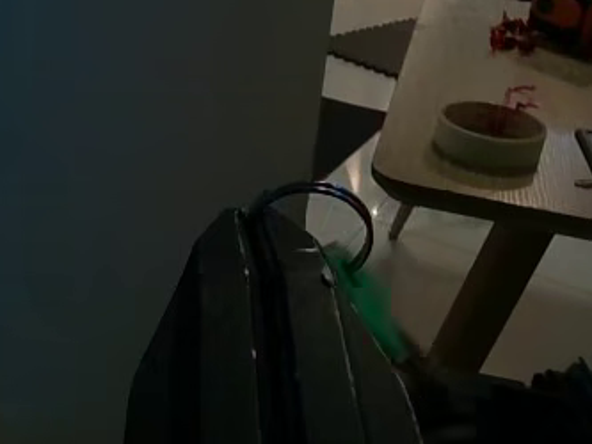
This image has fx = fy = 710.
1. The spot at (580, 201) vs the spot at (484, 31): is the first one farther from the camera?
No
2. The spot at (516, 27) — depth (m)?
0.944m from the camera.
3. please estimate depth for the spot at (226, 277)
Answer in m.
That's 0.088m.
